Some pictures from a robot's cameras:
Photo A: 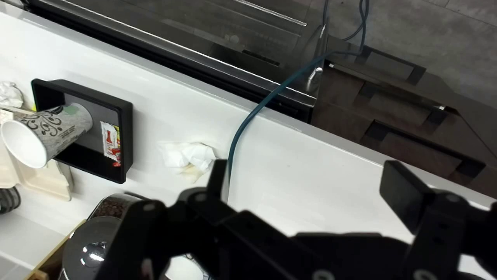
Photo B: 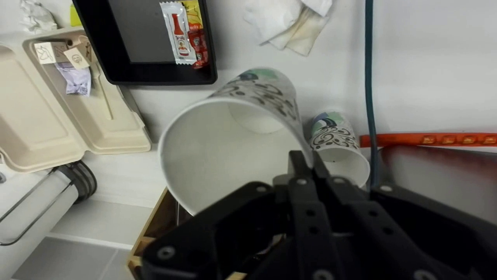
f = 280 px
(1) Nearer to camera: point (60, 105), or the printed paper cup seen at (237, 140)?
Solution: The printed paper cup seen at (237, 140).
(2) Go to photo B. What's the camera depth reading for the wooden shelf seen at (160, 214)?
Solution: 53.9 centimetres.
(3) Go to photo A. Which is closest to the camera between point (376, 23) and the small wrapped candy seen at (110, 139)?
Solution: The small wrapped candy seen at (110, 139).
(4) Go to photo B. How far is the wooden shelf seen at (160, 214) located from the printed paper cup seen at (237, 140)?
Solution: 36.6 centimetres.
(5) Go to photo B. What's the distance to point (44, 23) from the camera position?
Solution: 42.5 centimetres.
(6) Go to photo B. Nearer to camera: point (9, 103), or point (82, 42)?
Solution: Point (82, 42).
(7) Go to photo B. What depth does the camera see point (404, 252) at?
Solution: 7.7 centimetres.
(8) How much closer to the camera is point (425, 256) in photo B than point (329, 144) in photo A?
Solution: 38.1 centimetres.
